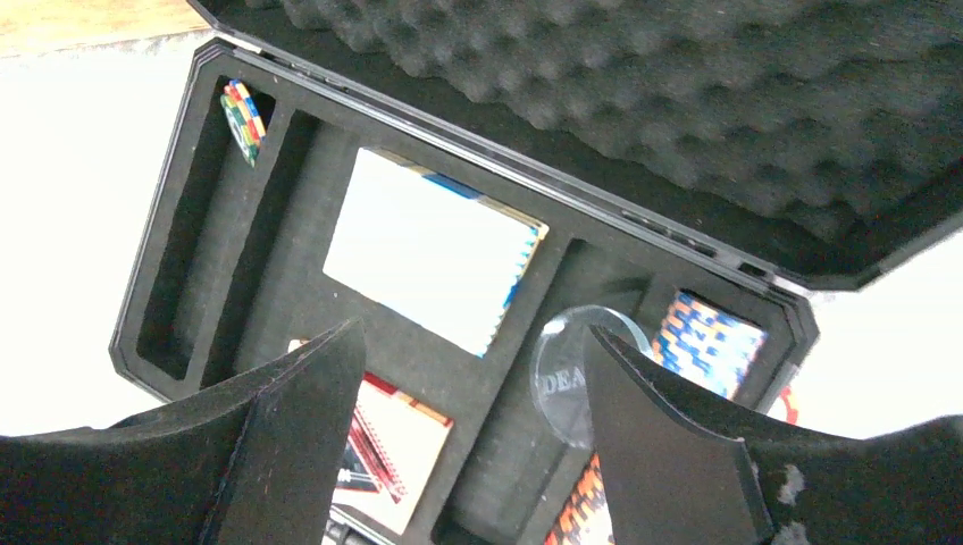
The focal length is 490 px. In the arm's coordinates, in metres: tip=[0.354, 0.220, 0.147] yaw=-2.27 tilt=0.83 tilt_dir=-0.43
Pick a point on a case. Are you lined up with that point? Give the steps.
Case: pixel (232, 294)
Where the gripper would land if lowered vertically: (528, 297)
Offset right in the image ≈ -0.169 m
Offset up in the image ≈ -0.005 m
Image right, in the arm's axes = (cos(yaw), sin(yaw)) = (cos(-2.27), sin(-2.27)) = (-0.644, -0.765)
Image up, in the arm's axes = (-sin(yaw), cos(yaw)) = (0.765, -0.644)
Move = offset right · image right + offset up · image up = -0.169 · (-0.644, -0.765) + (-0.005) · (0.765, -0.644) = (0.105, 0.133) m
Target = tip + move = (0.354, 0.220) + (0.105, 0.133) = (0.459, 0.353) m
Length of the move = √(0.105² + 0.133²) = 0.169 m
Lined up (within 0.02 m)? 0.169 ≥ 0.02, so no
